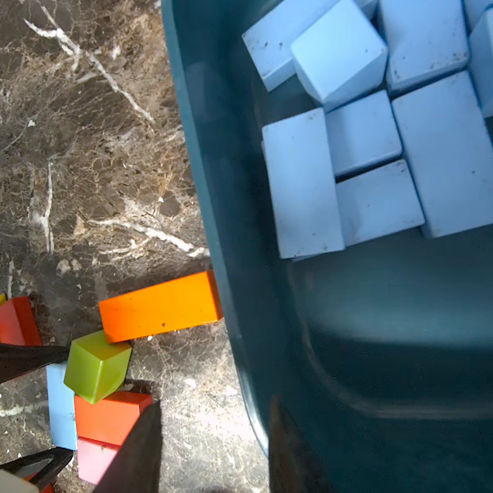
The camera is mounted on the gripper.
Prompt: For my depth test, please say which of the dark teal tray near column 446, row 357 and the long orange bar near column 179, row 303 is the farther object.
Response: The long orange bar.

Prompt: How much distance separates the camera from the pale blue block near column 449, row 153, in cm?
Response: About 12.6 centimeters from the camera.

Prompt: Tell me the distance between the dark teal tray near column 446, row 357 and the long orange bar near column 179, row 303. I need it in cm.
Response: I'd say 13.9 centimeters.

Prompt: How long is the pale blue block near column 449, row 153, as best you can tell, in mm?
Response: Around 60 millimeters long.

